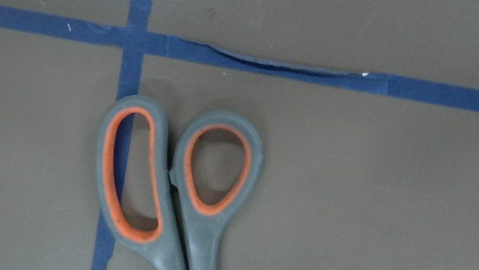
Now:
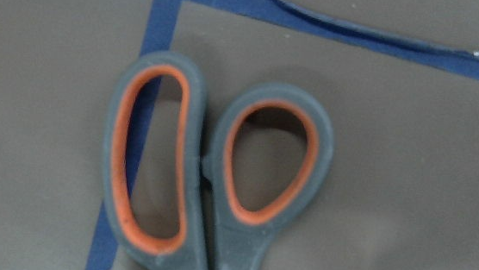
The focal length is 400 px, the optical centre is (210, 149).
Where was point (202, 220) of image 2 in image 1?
[174, 215]
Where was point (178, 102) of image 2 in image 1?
[148, 131]
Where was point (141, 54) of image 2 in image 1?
[117, 98]
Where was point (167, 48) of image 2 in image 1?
[136, 92]
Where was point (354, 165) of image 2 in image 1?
[282, 164]
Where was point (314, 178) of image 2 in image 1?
[251, 178]
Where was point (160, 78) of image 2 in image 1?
[133, 115]
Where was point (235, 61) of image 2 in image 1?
[187, 96]
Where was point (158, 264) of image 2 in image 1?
[144, 250]
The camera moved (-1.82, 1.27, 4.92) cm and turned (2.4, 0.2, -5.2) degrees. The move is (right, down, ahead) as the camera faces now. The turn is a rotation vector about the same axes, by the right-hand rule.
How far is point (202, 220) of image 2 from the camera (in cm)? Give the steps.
Same point in image 1: (174, 215)
Lens distortion: small
Without the rotation = (174, 215) rotated by (-2.4, -0.2, 5.2) degrees = (166, 229)
Shift in x = 166 - 202 = -36 px
Pixels from centre = 166 - 210 = -44 px
Depth = (focal length × move right - pixels from centre × move ahead) / shift = (400 × (-1.82) - (-44) × 4.92) / (-36) = (-728 - (-216.48)) / (-36) = -511.52 / (-36) = 14.2 cm
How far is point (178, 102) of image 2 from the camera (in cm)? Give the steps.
Same point in image 1: (148, 131)
Lens distortion: small
Without the rotation = (148, 131) rotated by (-2.4, -0.2, 5.2) degrees = (148, 142)
Shift in y = 142 - 102 = 40 px
Pixels from centre = 142 - 149 = -7 px
Depth = (focal length × move down - pixels from centre × move ahead) / shift = (400 × 1.27 - (-7) × 4.92) / 40 = (508 - (-34.44)) / 40 = 542.44 / 40 = 13.6 cm
